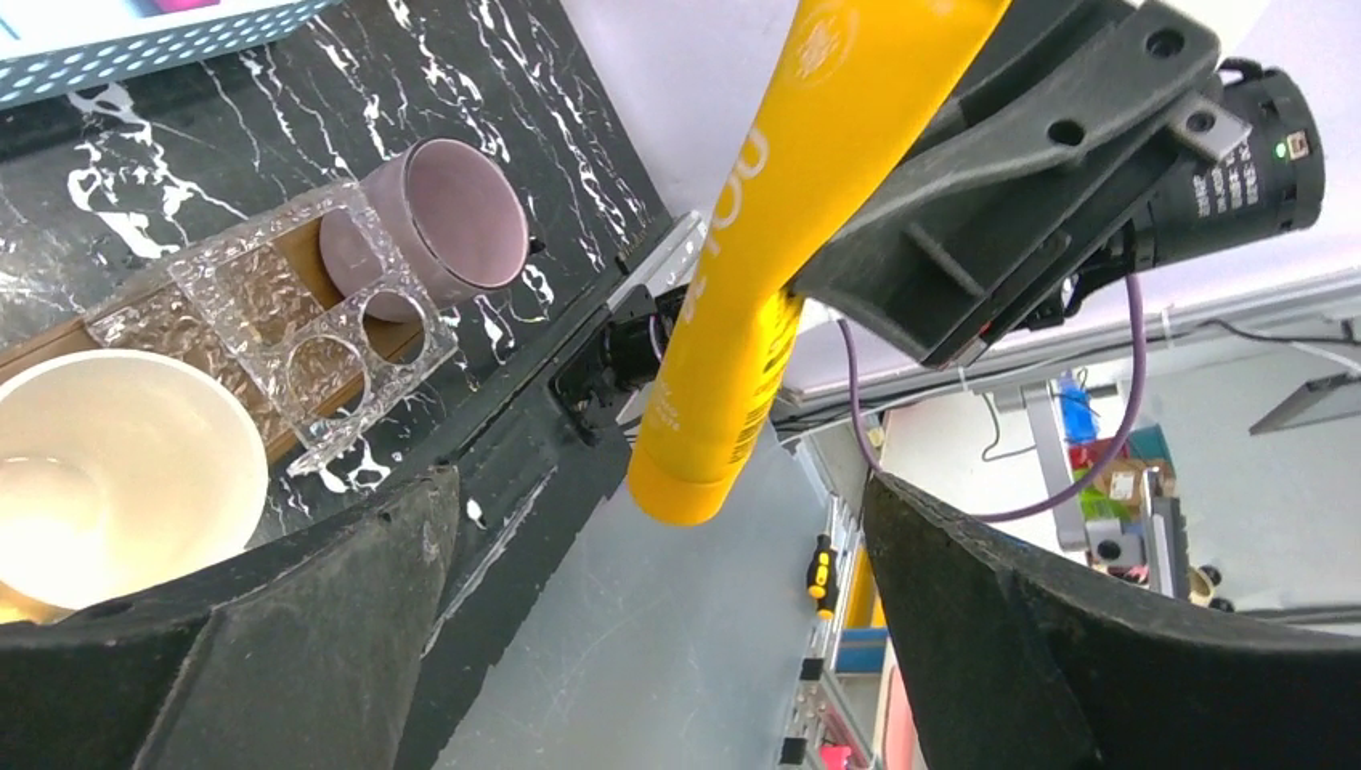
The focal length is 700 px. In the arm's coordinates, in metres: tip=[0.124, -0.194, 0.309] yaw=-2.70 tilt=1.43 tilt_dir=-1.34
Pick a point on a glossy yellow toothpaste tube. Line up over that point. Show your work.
Glossy yellow toothpaste tube: pixel (877, 56)
Spot straight below the gripper: (90, 592)
Gap right in the image ≈ -0.043 m, after correcting for the viewing angle (in raw pixels, the point is right of the landing spot)
Gap up in the image ≈ 0.039 m
Image right, in the arm's axes = (cos(yaw), sin(yaw)) = (cos(-2.70), sin(-2.70)) = (-0.904, -0.427)
Image up, in the arm's axes = (-sin(yaw), cos(yaw)) = (0.427, -0.904)
Move = gap right × image right + gap up × image up = -0.043 × (-0.904, -0.427) + 0.039 × (0.427, -0.904) = (0.056, -0.017) m
New position = tip + move = (0.124, -0.194) + (0.056, -0.017) = (0.180, -0.211) m
Distance to move = √(0.056² + (-0.017)²) = 0.059 m
Lined up already (within 0.02 m)? 0.059 ≥ 0.02, so no
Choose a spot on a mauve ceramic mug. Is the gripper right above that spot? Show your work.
Mauve ceramic mug: pixel (442, 193)
Spot straight below the gripper: (90, 592)
Gap right in the image ≈ 0.081 m
Gap up in the image ≈ 0.242 m
Image right, in the arm's axes = (cos(yaw), sin(yaw)) = (cos(-2.70), sin(-2.70)) = (-0.904, -0.427)
Image up, in the arm's axes = (-sin(yaw), cos(yaw)) = (0.427, -0.904)
Move = gap right × image right + gap up × image up = 0.081 × (-0.904, -0.427) + 0.242 × (0.427, -0.904) = (0.030, -0.253) m
New position = tip + move = (0.124, -0.194) + (0.030, -0.253) = (0.154, -0.447) m
Distance to move = √(0.030² + (-0.253)²) = 0.255 m
Lined up (within 0.02 m)? 0.255 ≥ 0.02, so no
